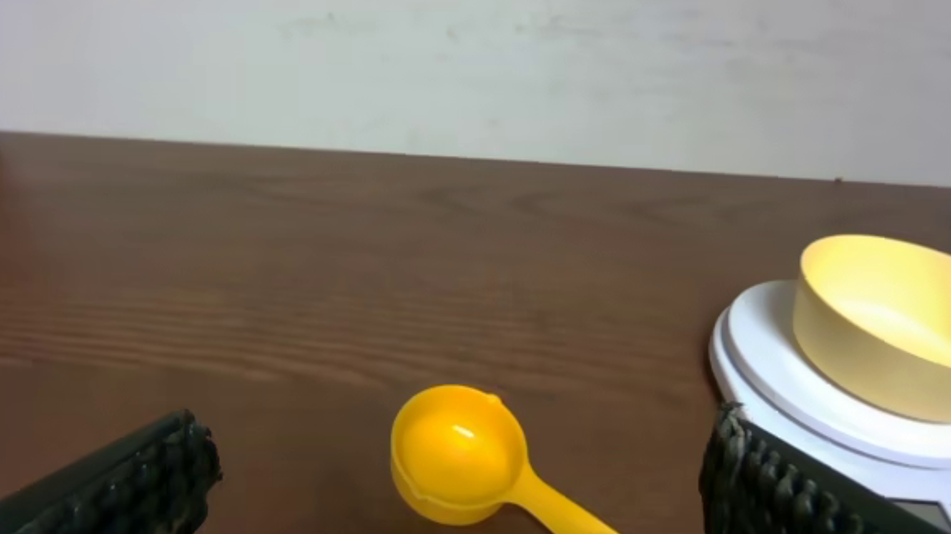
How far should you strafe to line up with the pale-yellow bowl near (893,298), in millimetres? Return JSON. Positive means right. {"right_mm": 259}
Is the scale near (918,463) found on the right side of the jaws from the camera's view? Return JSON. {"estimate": true}
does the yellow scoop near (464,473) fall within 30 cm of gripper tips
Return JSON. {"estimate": true}
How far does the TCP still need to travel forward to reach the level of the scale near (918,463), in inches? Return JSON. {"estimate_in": 4.7}
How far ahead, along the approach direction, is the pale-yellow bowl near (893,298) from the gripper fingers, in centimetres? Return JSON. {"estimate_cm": 20.8}
